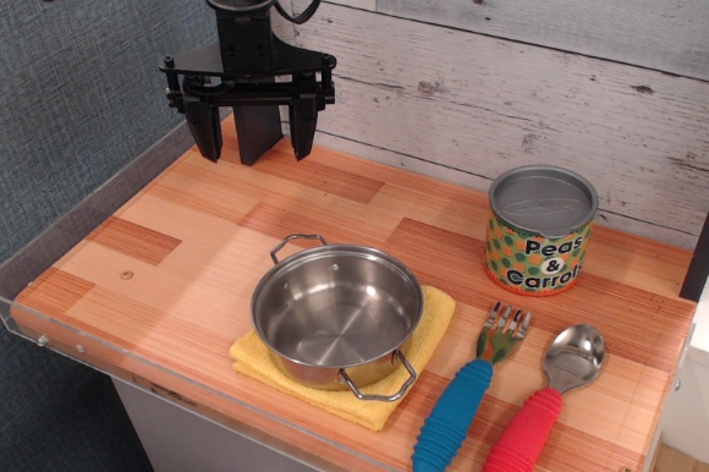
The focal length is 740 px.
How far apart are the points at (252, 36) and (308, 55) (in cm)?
4.3
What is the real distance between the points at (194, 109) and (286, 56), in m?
0.063
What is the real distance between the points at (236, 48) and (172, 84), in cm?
5.1
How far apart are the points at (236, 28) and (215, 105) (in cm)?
5.8
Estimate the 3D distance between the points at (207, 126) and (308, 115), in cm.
6.2
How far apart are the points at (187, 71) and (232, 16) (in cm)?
4.7
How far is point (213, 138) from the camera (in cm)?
46.4
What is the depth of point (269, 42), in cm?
42.2
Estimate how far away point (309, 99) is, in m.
0.449
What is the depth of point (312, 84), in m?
0.452
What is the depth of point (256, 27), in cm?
41.3
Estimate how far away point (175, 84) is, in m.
0.445
